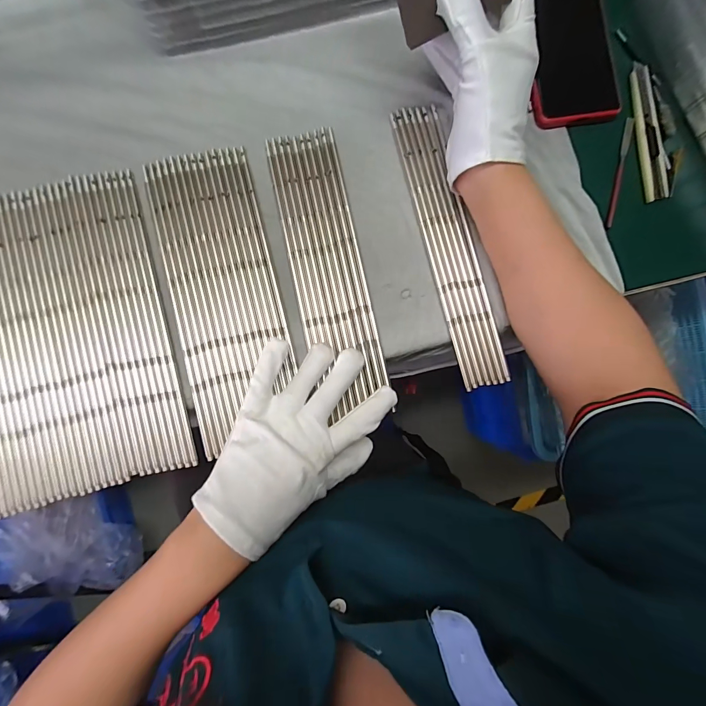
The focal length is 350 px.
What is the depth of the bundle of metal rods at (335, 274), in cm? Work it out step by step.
Edges: (292, 135), (354, 407)
True span parallel to the image plane ≈ 24.2 cm
Span in the image = sqrt((354 - 292)^2 + (407 - 135)^2) = 279 px
Depth = focal length * true span / span in the image = 350 * 24.2 / 279 = 30.4 cm
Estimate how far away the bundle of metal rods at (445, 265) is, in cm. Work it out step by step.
Edges: (411, 107), (489, 384)
True span parallel to the image plane ≈ 25.5 cm
Span in the image = sqrt((489 - 411)^2 + (384 - 107)^2) = 288 px
Depth = focal length * true span / span in the image = 350 * 25.5 / 288 = 31.0 cm
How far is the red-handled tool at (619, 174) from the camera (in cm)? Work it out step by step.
Edges: (631, 117), (608, 230)
True span parallel to the image plane ≈ 10.6 cm
Span in the image = sqrt((631 - 608)^2 + (230 - 117)^2) = 115 px
Depth = focal length * true span / span in the image = 350 * 10.6 / 115 = 32.3 cm
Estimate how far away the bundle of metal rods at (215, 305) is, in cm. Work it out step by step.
Edges: (149, 163), (215, 458)
True span parallel to the image plane ≈ 25.8 cm
Span in the image = sqrt((215 - 149)^2 + (458 - 163)^2) = 302 px
Depth = focal length * true span / span in the image = 350 * 25.8 / 302 = 29.9 cm
